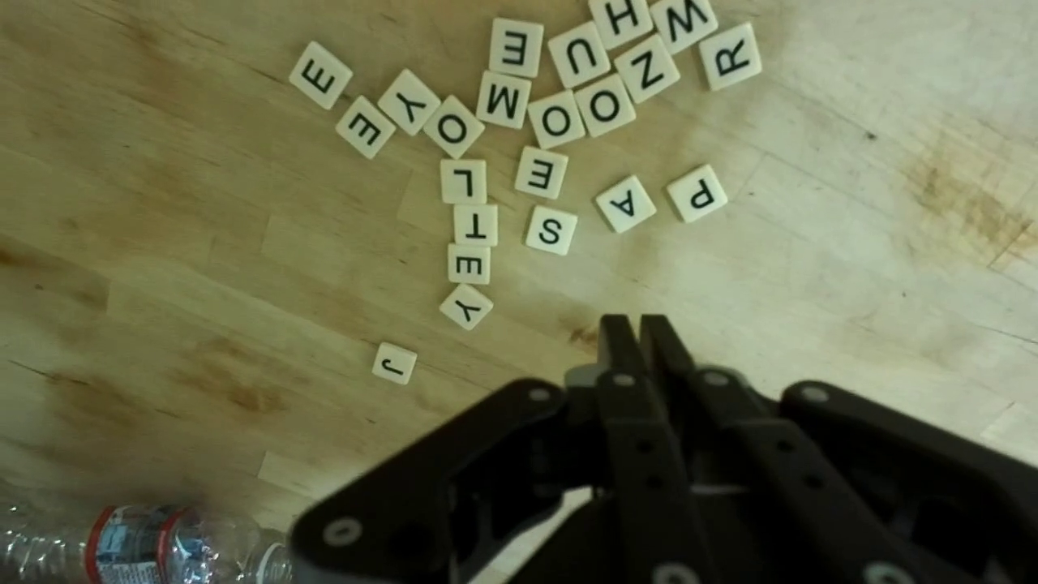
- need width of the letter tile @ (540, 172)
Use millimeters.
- Just about 19 mm.
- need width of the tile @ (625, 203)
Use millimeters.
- Just about 19 mm.
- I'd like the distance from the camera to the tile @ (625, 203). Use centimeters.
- About 24.6 cm from the camera.
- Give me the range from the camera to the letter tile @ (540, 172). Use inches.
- Estimated at 9.5 in.
